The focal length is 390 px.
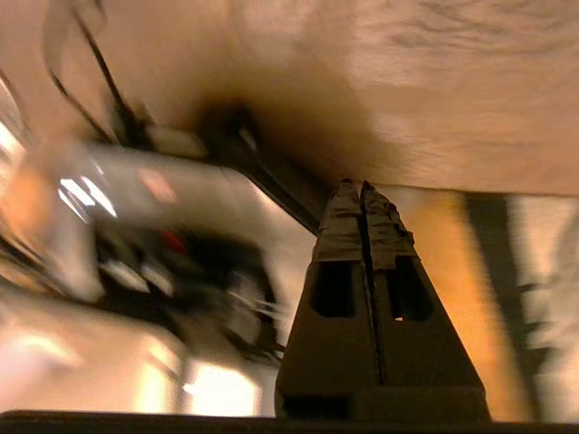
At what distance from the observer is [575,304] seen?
2.093 ft

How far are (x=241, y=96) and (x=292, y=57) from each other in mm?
111

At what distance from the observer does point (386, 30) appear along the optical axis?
20.19 inches

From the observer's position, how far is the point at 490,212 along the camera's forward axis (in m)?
0.61

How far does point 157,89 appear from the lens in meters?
0.69

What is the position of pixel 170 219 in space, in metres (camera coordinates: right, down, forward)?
(-0.153, 0.003, 0.518)

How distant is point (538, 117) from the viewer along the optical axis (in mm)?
511

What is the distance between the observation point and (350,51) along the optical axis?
54.5 centimetres

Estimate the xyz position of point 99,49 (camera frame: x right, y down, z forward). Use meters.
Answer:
(-0.330, -0.294, 0.705)

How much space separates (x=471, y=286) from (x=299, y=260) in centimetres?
39.3

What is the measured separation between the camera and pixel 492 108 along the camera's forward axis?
1.721ft

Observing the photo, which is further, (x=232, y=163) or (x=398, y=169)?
(x=398, y=169)

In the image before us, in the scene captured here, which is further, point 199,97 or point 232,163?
point 199,97

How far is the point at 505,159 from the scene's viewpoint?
0.56 meters

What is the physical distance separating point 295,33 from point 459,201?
0.37m

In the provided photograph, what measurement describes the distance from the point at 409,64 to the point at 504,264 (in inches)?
15.09

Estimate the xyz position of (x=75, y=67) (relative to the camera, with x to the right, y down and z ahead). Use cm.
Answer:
(-38.8, -27.3, 74.0)

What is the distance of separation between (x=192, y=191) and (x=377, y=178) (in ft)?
1.02

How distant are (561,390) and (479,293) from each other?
27.1 cm

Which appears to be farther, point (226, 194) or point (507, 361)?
point (507, 361)

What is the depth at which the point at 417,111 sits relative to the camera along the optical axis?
560mm
